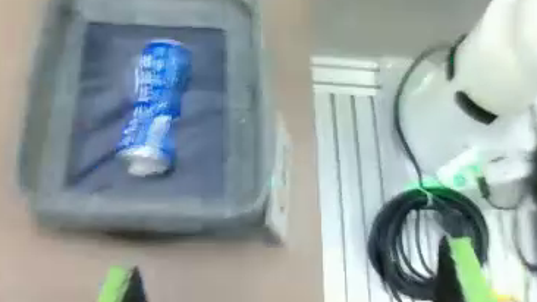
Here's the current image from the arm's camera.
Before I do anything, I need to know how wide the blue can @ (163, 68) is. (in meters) I'd put it at 0.044 meters.
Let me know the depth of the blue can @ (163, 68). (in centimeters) About 52.3 centimeters from the camera.
